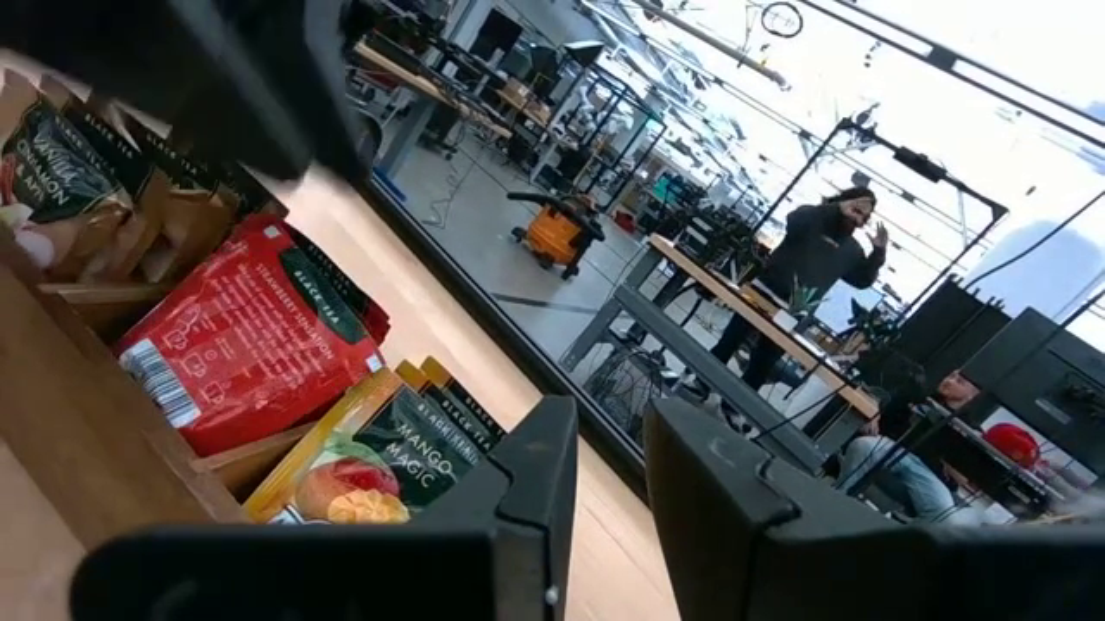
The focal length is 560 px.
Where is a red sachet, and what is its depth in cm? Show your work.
Pixel: (251, 347)
Edges: (190, 275), (302, 420)
Apparent span = √((302 - 190)² + (420 - 275)²) = 183 px
Physical span ≈ 6.1 cm
Distance = focal length × physical span / apparent span = 560 × 6.1 / 183 = 18.7 cm
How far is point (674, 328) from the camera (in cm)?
270.7
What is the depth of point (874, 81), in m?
3.48
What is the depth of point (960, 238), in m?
3.19
